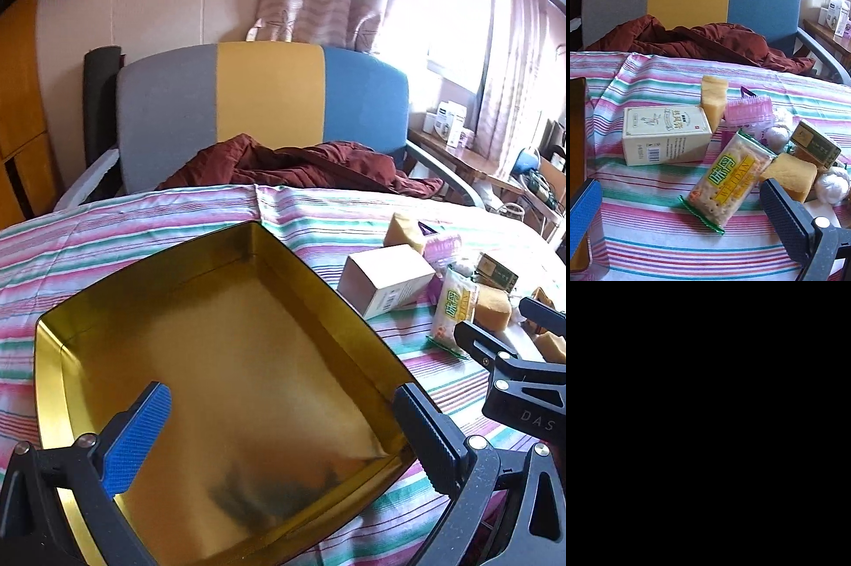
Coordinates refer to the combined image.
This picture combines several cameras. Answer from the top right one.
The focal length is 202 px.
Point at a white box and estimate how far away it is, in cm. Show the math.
Location: (666, 135)
Edges: (622, 137), (711, 133)
Apparent span = sqrt((711 - 622)^2 + (137 - 133)^2) = 89 px
Actual span ≈ 9.7 cm
Depth = focal length * actual span / apparent span = 202 * 9.7 / 89 = 22.0 cm
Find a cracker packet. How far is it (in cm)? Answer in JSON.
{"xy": [728, 180], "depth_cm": 19.5}
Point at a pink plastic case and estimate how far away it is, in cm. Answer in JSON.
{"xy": [748, 108], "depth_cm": 25.0}
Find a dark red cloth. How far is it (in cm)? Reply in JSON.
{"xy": [702, 43], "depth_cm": 53.0}
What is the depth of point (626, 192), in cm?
21.0
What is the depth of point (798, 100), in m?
0.362
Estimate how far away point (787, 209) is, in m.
0.077
